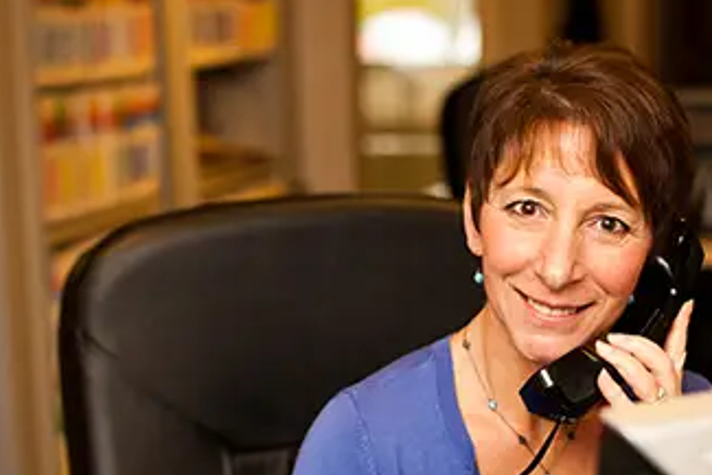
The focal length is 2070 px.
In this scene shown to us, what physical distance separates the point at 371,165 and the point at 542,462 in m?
7.18

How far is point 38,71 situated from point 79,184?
0.36m

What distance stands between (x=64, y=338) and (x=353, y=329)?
0.33 m

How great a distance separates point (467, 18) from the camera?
8.95 meters

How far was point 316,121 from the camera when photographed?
254 inches

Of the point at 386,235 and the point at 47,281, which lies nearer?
the point at 386,235

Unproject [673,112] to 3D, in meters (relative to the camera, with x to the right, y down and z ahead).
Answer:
(0.30, -0.12, 1.94)

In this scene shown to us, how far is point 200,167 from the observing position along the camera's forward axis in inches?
235

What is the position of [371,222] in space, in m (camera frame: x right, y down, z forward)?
(0.02, -0.02, 2.31)

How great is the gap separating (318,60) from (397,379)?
14.7 feet

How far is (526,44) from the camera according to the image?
830 centimetres

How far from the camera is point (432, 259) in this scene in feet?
7.60

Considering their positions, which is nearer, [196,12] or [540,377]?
[540,377]

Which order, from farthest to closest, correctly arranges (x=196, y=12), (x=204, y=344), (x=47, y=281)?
(x=196, y=12)
(x=47, y=281)
(x=204, y=344)

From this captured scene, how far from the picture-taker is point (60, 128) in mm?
4878

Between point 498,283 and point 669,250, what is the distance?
181mm

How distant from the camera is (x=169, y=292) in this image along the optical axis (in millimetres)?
2239

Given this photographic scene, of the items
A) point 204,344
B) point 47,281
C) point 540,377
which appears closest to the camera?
point 540,377

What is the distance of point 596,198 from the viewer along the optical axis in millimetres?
1908

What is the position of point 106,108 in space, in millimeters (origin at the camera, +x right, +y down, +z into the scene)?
(-617, -319, 5162)

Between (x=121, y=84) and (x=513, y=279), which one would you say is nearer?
(x=513, y=279)

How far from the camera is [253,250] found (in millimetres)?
2285

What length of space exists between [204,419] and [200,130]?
4.35 m
